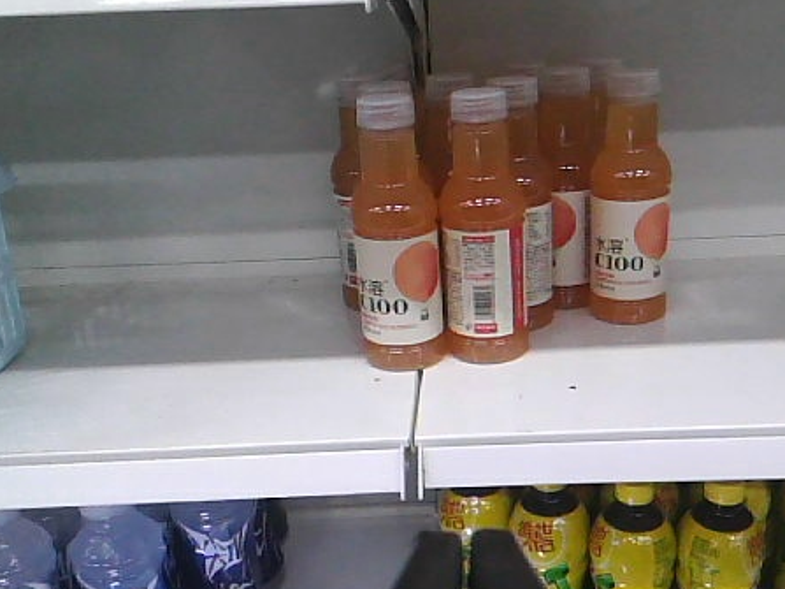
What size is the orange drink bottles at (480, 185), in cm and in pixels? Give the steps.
Physical size ≈ 19.7 cm
Edge pixels: (477, 88), (488, 362)
Apparent size = sqrt((488 - 477)^2 + (362 - 88)^2) = 274 px
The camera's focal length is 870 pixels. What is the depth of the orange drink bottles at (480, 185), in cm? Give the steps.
Depth = focal length * physical size / apparent size = 870 * 19.7 / 274 = 62.6 cm
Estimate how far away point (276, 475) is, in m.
0.565
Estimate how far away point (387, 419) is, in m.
0.591
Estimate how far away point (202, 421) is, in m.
0.599
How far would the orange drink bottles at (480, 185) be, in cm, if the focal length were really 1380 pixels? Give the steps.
Depth = focal length * physical size / apparent size = 1380 * 19.7 / 274 = 99.2 cm
